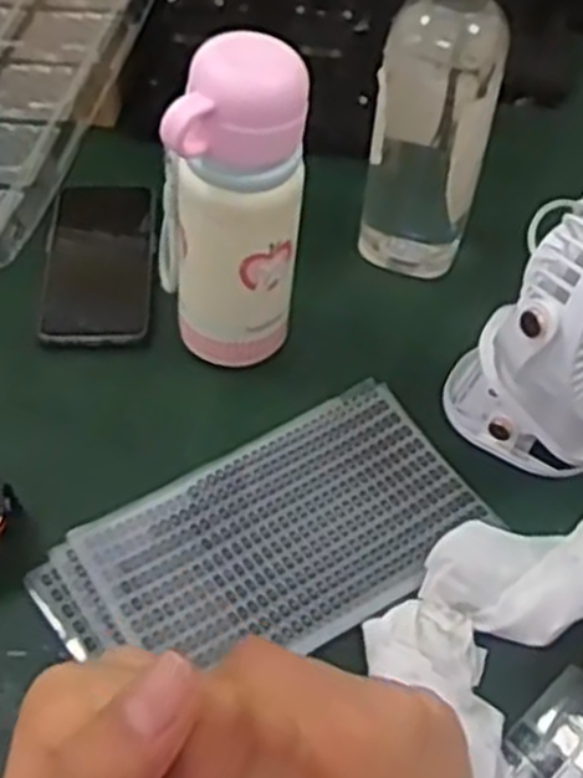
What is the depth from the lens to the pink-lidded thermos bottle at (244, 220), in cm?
60.2
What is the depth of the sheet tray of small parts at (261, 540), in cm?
58.0
